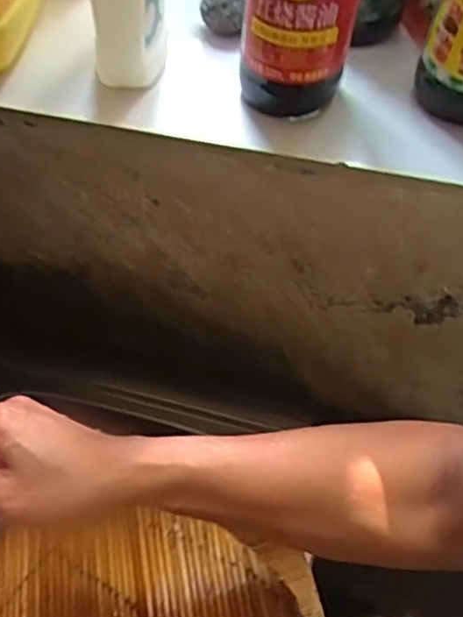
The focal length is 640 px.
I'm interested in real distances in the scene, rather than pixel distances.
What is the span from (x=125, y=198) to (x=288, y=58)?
0.499 feet

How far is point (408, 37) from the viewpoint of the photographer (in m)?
0.47

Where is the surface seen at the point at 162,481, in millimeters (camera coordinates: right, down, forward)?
(-38, 95, 346)

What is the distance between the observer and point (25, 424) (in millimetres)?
341

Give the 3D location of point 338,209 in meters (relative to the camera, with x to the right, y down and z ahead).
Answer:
(0.068, -0.064, 0.435)

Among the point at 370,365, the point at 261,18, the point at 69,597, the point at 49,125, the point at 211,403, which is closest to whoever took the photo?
the point at 261,18

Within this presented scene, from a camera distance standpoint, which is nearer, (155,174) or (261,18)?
(261,18)

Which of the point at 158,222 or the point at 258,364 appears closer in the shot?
the point at 158,222

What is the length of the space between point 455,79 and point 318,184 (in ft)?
0.31

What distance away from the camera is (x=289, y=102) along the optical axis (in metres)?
0.41

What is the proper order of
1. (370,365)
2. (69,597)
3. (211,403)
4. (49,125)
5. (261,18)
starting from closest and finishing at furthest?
(261,18)
(49,125)
(69,597)
(370,365)
(211,403)

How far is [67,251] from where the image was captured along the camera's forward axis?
531mm

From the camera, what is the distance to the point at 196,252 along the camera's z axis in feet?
1.64

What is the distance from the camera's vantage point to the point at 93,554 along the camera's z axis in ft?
1.60

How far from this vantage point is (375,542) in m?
0.36

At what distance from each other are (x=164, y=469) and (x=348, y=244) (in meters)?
0.21

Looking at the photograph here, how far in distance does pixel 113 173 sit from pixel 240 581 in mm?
305

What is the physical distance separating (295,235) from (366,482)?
0.603ft

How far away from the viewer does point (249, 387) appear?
64.3 centimetres

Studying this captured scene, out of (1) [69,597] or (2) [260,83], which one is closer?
(2) [260,83]

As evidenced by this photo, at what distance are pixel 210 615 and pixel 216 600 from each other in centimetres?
1.1

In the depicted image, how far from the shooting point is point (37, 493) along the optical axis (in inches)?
12.97

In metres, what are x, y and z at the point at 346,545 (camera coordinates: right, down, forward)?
(0.063, 0.133, 0.363)
